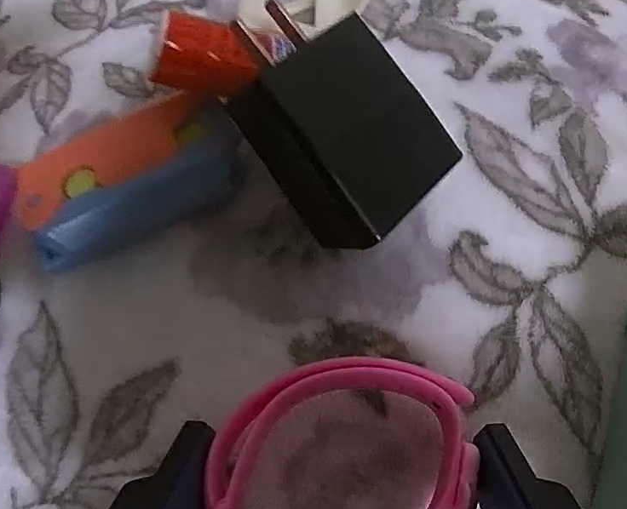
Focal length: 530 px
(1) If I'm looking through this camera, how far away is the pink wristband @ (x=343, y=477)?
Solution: 12.0 cm
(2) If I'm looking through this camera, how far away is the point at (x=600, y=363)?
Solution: 12.9 cm
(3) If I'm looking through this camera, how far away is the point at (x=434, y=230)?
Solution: 15.0 cm
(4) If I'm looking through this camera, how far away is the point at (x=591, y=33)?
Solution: 19.3 cm
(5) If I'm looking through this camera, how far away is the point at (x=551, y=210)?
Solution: 15.2 cm
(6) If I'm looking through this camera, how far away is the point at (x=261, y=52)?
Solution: 13.9 cm
